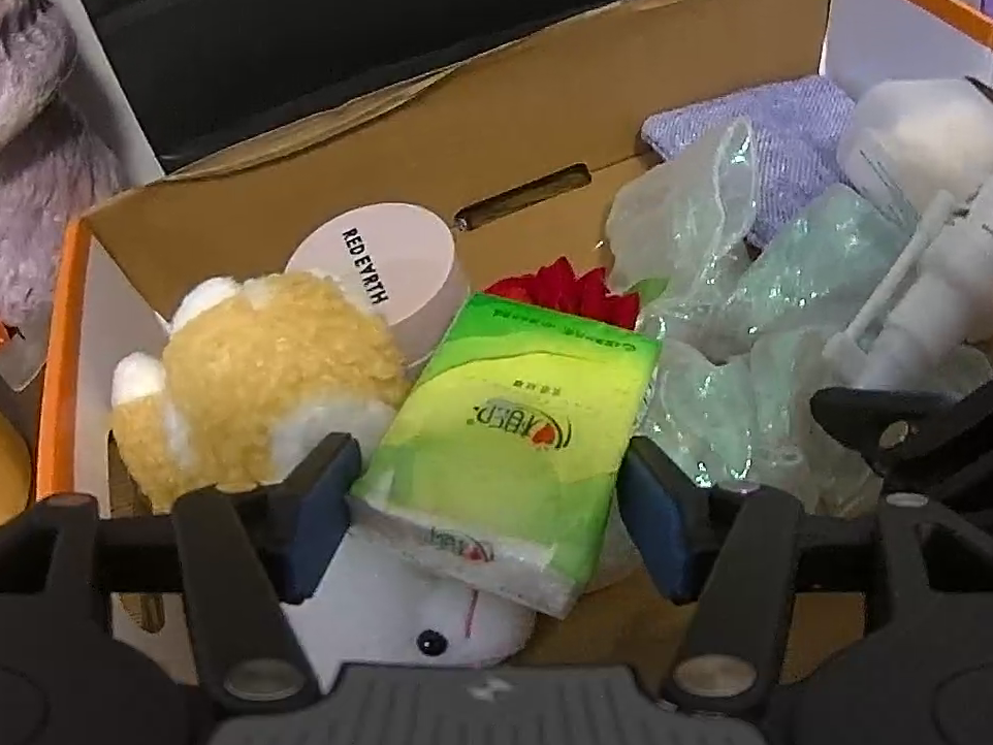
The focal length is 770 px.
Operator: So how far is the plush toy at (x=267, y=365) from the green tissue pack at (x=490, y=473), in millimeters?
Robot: Around 55mm
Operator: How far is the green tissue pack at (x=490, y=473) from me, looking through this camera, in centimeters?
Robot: Around 14.3cm
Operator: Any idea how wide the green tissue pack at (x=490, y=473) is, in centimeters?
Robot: Around 4.6cm
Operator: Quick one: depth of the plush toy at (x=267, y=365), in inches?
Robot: Around 6.4in
